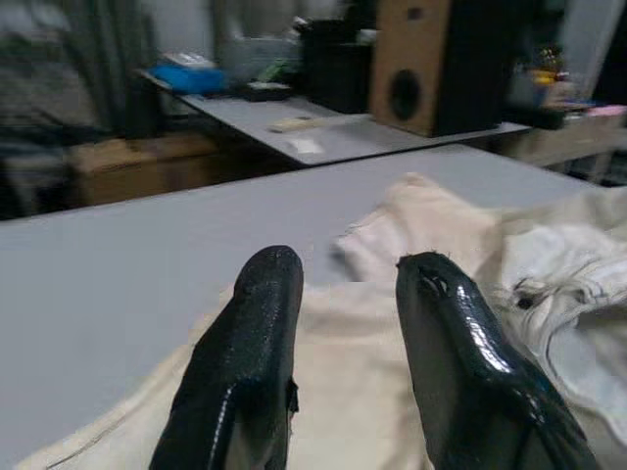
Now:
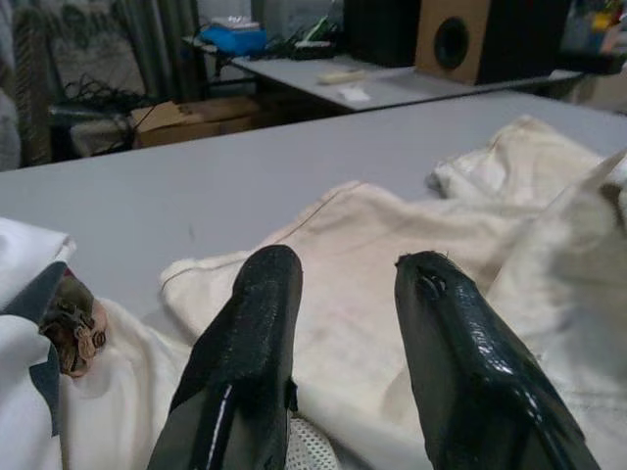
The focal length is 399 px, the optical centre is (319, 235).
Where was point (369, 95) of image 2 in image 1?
[321, 147]
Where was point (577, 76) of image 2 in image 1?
[523, 130]
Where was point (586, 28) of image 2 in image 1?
[530, 84]
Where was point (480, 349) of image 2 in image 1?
on the gripper
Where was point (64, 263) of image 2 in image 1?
out of view
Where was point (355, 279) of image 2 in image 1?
hidden
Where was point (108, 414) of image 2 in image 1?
out of view
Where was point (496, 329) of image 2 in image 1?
on the gripper
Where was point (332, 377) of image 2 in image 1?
out of view
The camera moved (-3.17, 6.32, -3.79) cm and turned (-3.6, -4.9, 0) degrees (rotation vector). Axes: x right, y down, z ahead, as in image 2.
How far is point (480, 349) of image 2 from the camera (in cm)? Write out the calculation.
In image 1: it moves with the camera, so can't triangulate
Depth by eye: about 6.3 cm
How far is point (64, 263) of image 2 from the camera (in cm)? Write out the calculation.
In image 1: out of view, so can't triangulate
Depth by eye: about 18.7 cm
